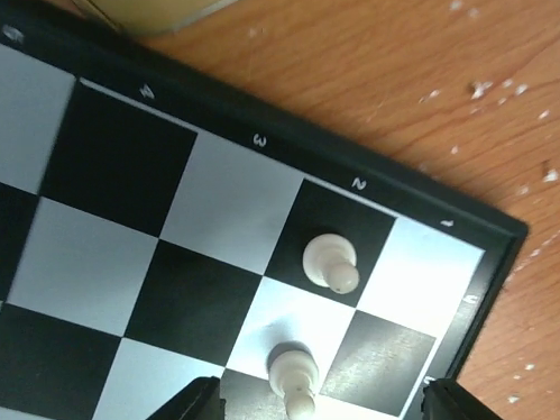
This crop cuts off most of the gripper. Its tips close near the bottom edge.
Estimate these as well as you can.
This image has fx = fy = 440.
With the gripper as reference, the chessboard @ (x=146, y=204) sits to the left.
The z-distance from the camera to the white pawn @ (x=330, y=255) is five inches.
